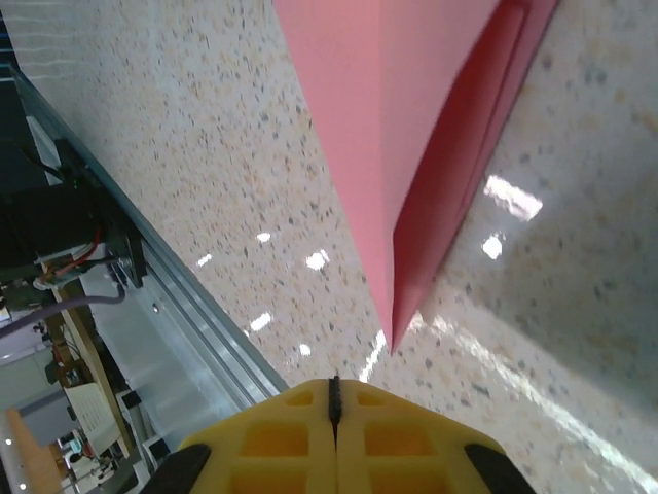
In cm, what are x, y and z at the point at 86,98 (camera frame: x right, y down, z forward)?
(-19.5, -12.2, 31.9)

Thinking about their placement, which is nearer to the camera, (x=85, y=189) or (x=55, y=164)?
(x=85, y=189)

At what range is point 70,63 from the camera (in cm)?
31.9

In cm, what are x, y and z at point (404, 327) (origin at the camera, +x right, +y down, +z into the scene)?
(2.3, 2.4, 12.4)

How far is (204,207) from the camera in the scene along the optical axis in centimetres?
21.8

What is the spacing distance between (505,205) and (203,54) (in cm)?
13.7

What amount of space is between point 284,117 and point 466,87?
0.07 meters

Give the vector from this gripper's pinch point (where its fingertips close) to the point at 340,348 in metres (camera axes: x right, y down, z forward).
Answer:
(0.003, 0.005, 0.071)

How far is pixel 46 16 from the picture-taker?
12.77 inches

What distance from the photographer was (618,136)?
71 mm

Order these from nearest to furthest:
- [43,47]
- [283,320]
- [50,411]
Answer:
[283,320]
[43,47]
[50,411]

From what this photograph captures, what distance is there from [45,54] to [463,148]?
17.27 inches

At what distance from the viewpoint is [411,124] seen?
9.7cm

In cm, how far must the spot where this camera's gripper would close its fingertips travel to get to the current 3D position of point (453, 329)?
4.2

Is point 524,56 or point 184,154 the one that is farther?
point 184,154

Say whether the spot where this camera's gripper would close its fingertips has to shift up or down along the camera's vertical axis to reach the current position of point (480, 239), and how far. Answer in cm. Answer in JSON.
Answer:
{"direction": "up", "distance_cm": 3.8}

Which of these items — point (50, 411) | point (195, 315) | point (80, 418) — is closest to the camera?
point (195, 315)

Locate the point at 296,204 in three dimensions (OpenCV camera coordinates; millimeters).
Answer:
(-13, -18, 152)

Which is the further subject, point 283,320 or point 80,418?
point 80,418

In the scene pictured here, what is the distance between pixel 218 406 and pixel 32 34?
0.39 m

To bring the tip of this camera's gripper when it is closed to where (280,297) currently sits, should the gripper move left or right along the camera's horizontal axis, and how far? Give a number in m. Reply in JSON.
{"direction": "left", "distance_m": 0.025}

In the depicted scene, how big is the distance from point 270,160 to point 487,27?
94 millimetres

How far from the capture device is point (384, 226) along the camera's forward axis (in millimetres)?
116

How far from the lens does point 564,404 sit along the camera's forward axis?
97mm

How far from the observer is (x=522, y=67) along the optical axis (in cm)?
7.8

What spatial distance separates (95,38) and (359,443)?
29.8cm

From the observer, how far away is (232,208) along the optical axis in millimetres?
192
